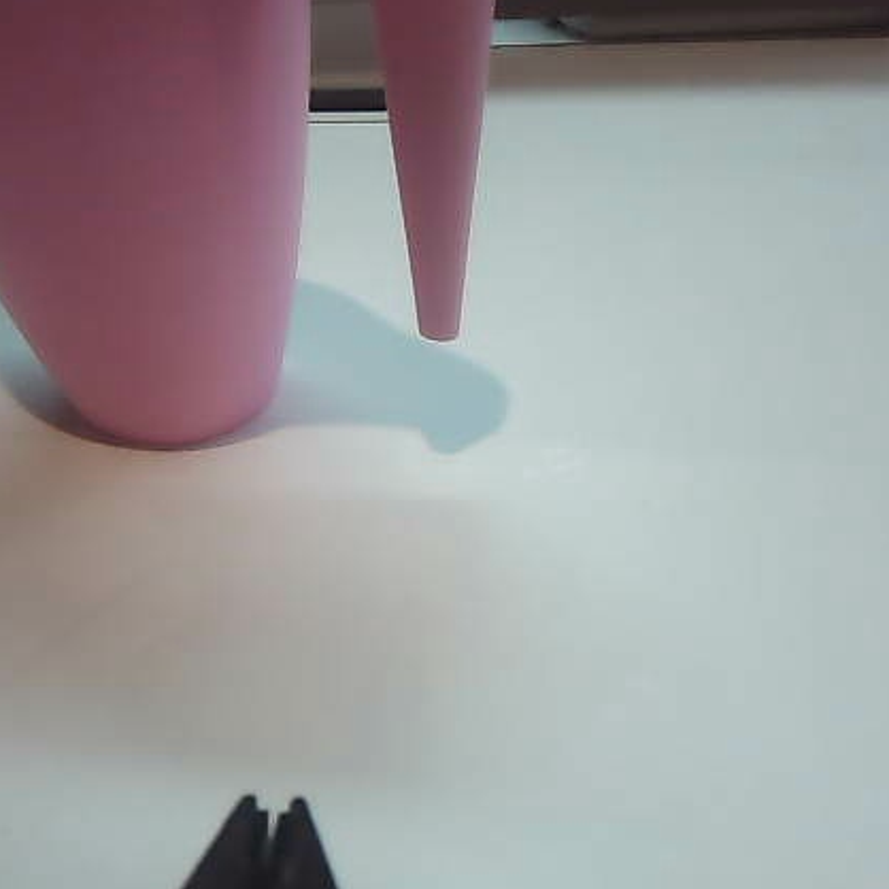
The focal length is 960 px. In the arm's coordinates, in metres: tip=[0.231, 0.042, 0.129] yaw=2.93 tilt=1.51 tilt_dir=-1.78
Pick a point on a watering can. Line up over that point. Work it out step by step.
Watering can: pixel (98, 190)
Going straight down, the gripper lands: below the picture
Offset right in the picture ≈ -0.061 m
Offset up in the picture ≈ 0.178 m
Picture right, in the arm's axes = (cos(yaw), sin(yaw)) = (cos(2.93), sin(2.93)) = (-0.978, 0.210)
Picture up, in the arm's axes = (-sin(yaw), cos(yaw)) = (-0.210, -0.978)
Move = offset right × picture right + offset up × picture up = -0.061 × (-0.978, 0.210) + 0.178 × (-0.210, -0.978) = (0.022, -0.187) m
Goal = tip + move = (0.231, 0.042) + (0.022, -0.187) = (0.253, -0.145) m
Length of the move = √(0.022² + (-0.187)²) = 0.188 m
Lined up already (within 0.02 m)? 0.188 ≥ 0.02, so no
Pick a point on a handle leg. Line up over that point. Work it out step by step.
Handle leg: pixel (434, 147)
Going straight down, the gripper lands: below the picture
Offset right in the picture ≈ 0.023 m
Offset up in the picture ≈ 0.200 m
Picture right, in the arm's axes = (cos(yaw), sin(yaw)) = (cos(2.93), sin(2.93)) = (-0.978, 0.210)
Picture up, in the arm's axes = (-sin(yaw), cos(yaw)) = (-0.210, -0.978)
Move = offset right × picture right + offset up × picture up = 0.023 × (-0.978, 0.210) + 0.200 × (-0.210, -0.978) = (-0.064, -0.191) m
Goal = tip + move = (0.231, 0.042) + (-0.064, -0.191) = (0.167, -0.149) m
Length of the move = √((-0.064)² + (-0.191)²) = 0.201 m
Lined up already (within 0.02 m)? 0.201 ≥ 0.02, so no
